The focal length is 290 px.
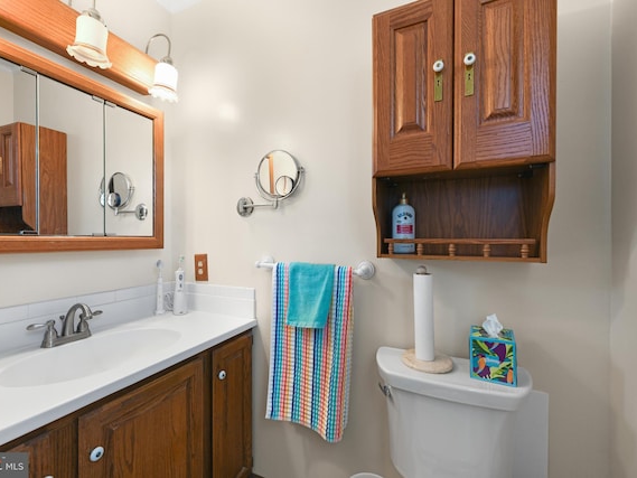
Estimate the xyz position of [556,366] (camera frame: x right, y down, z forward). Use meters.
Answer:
(0.79, 0.42, 0.99)

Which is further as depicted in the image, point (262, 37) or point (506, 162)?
point (262, 37)

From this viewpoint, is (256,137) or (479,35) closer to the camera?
(479,35)

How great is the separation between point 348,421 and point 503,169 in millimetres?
1145

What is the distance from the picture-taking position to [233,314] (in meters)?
1.44

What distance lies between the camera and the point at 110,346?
1.16m

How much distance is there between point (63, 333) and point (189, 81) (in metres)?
1.33

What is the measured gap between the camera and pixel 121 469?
2.64 feet

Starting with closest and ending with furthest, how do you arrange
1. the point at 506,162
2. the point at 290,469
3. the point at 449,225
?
the point at 506,162
the point at 449,225
the point at 290,469

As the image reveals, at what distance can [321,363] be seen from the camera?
3.97ft

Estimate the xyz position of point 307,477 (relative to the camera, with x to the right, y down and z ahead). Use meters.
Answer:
(-0.05, 1.08, 1.32)

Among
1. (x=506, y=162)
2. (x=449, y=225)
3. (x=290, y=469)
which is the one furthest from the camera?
(x=290, y=469)

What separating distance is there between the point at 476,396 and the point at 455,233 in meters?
0.53

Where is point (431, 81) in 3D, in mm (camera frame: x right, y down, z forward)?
(346, -486, 910)

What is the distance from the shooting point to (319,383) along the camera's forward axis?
121 cm

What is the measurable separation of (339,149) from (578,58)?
2.64ft

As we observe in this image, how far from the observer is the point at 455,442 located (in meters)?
0.91

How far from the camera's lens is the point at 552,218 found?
979mm

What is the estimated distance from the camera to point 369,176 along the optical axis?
1189mm

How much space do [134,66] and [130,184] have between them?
555mm

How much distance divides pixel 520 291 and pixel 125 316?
1642 millimetres

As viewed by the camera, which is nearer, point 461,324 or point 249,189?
point 461,324

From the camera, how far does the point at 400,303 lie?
117 centimetres
